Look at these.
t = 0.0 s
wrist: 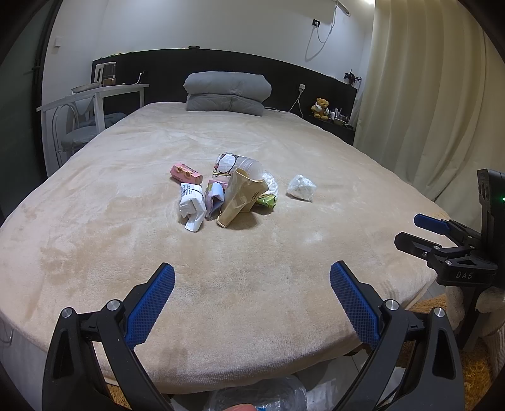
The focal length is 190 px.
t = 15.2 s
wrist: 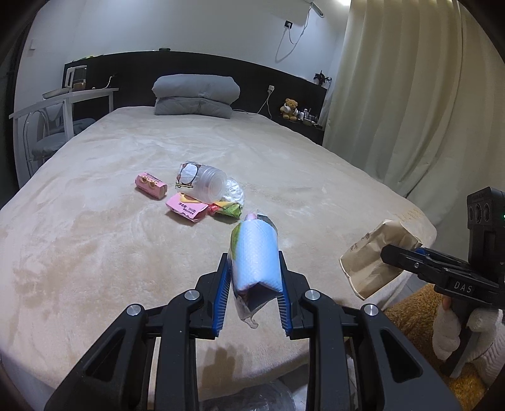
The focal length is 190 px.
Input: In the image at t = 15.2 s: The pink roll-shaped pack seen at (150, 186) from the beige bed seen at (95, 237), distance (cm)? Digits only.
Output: 15.0
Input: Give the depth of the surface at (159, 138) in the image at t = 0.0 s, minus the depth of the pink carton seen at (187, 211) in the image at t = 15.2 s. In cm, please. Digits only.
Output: 30.3
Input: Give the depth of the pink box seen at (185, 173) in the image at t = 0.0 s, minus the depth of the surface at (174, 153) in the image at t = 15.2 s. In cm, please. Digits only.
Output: -16.6
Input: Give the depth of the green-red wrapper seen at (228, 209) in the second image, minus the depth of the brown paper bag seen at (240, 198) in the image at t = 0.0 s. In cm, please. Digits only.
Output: 4.6
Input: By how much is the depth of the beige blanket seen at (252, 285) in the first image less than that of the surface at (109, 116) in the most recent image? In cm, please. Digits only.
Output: 73.9
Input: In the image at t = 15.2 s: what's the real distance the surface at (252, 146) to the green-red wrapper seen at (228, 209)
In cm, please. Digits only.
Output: 49.9
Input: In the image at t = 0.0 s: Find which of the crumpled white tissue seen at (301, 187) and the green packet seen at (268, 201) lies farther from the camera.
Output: crumpled white tissue
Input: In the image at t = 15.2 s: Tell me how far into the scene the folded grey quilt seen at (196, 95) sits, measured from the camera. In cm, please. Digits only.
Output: 123.1
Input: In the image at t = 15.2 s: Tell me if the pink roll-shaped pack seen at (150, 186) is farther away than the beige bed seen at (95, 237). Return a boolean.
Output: True
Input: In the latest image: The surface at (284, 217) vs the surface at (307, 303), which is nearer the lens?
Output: surface at (307, 303)
